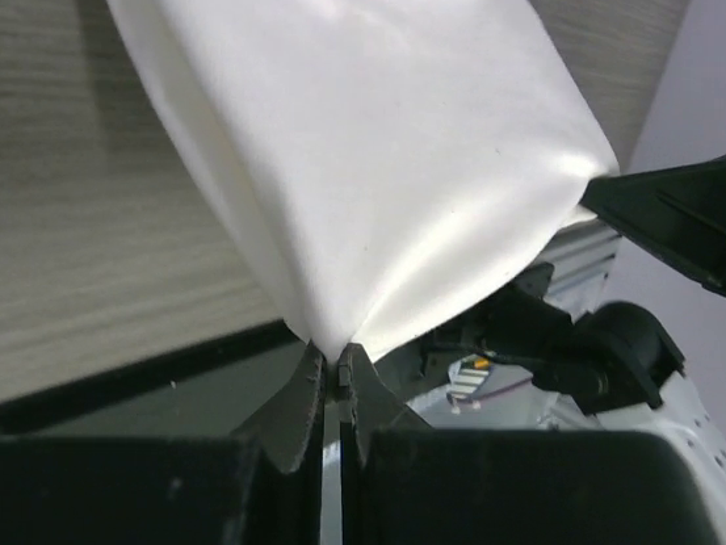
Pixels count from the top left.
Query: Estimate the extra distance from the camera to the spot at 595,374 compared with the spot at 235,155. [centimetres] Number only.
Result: 21.5
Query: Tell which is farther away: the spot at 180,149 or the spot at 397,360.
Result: spot at 397,360
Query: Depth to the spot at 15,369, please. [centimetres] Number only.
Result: 20.2
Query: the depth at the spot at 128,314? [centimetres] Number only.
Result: 22.9
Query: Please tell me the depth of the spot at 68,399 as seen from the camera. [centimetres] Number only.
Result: 22.5
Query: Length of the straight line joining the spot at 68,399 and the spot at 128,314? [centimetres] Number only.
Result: 4.6
